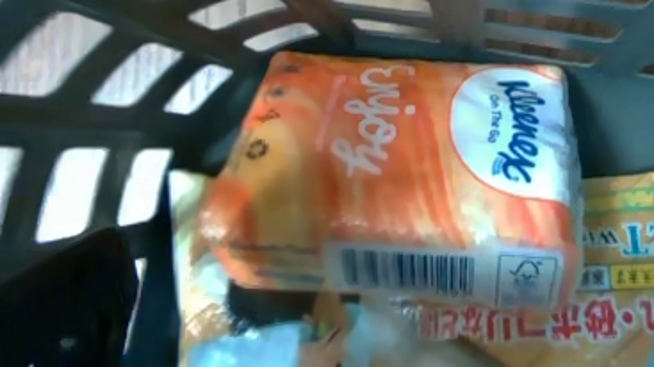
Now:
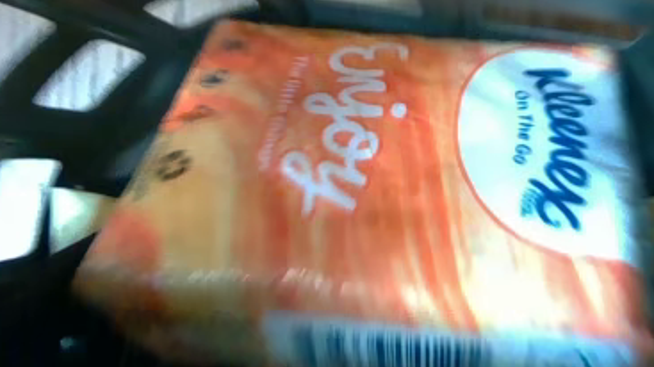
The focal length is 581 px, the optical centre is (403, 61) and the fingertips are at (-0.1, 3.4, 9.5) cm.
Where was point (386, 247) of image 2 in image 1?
[403, 197]
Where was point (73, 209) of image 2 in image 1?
[185, 185]
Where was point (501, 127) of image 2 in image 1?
[480, 119]
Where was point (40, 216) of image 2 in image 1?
[160, 191]
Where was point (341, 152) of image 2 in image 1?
[371, 138]
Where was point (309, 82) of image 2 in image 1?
[346, 92]
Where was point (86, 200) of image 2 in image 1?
[194, 178]
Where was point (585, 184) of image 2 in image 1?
[535, 154]
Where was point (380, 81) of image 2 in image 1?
[396, 90]
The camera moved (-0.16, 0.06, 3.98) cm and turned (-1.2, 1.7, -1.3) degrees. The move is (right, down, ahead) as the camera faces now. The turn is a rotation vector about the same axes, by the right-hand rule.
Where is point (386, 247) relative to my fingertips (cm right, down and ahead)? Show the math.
Match in image 1: (403, 197)
Lens distortion: small
With the camera's turn undone = (403, 197) rotated by (1.2, -1.7, 1.3) degrees = (383, 184)
Shift in y = 184 − 247 = -63 px
Pixels from centre = 184 − 61 = 123 px
Depth = (focal length × move down − pixels from centre × move ahead) ÷ shift = (581 × 0.06 − 123 × 3.98) ÷ (-63) = (34.86 − 489.54) ÷ (-63) = -454.68 ÷ (-63) = 7.2 cm
Right of the camera = (x − centre x) × depth ÷ focal length = (386 − 403) × 7.2 ÷ 581 = -0.2 cm
Down from the camera = (y − centre y) × depth ÷ focal length = (247 − 61) × 7.2 ÷ 581 = 2.3 cm
From the fingertips = (right, down, depth) − fingertips = (-0.2, 2.3, 7.2) − (-0.1, 3.4, 9.5) = (-0.1, -1.1, -2.3) cm
Would closing now pinch that exact spot? no
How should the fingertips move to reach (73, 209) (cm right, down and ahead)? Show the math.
Match in image 1: (185, 185)
Lens distortion: small
With the camera's turn undone = (185, 185) rotated by (1.2, -1.7, 1.3) degrees = (163, 169)
Shift in x = 163 − 73 = 90 px
Pixels from centre = 163 − 403 = -240 px
Depth = (focal length × move right − pixels from centre × move ahead) ÷ shift = (581 × (-0.16) − (-240) × 3.98) ÷ 90 = (-92.96 − (-955.2)) ÷ 90 = 862.24 ÷ 90 = 9.6 cm
Right of the camera = (x − centre x) × depth ÷ focal length = (73 − 403) × 9.6 ÷ 581 = -5.5 cm
Down from the camera = (y − centre y) × depth ÷ focal length = (209 − 61) × 9.6 ÷ 581 = 2.4 cm
From the fingertips = (right, down, depth) − fingertips = (-5.5, 2.4, 9.6) − (-0.1, 3.4, 9.5) = (-5.4, -1.0, 0.1) cm
Would closing now pinch that exact spot? no
